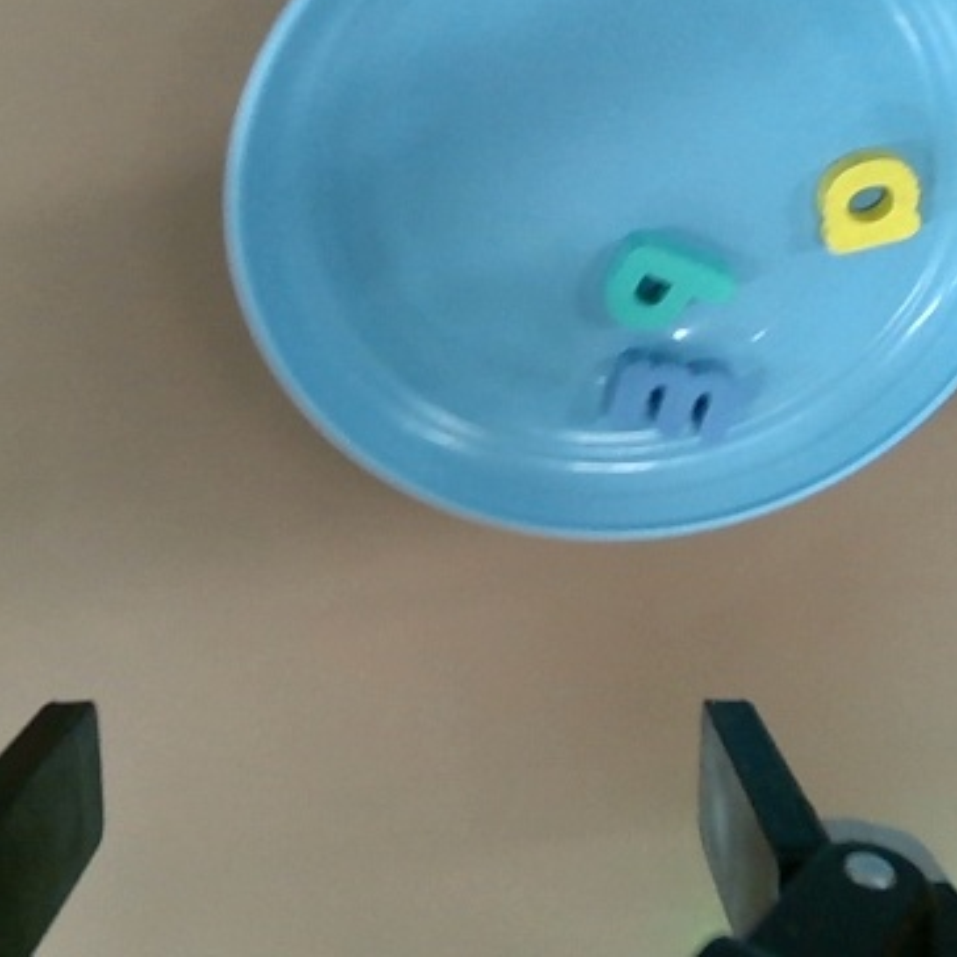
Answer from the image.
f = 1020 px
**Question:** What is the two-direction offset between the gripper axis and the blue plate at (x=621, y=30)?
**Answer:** 1.8 inches to the right, then 5.0 inches up.

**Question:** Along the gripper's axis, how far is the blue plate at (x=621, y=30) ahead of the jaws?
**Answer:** 3.5 inches.

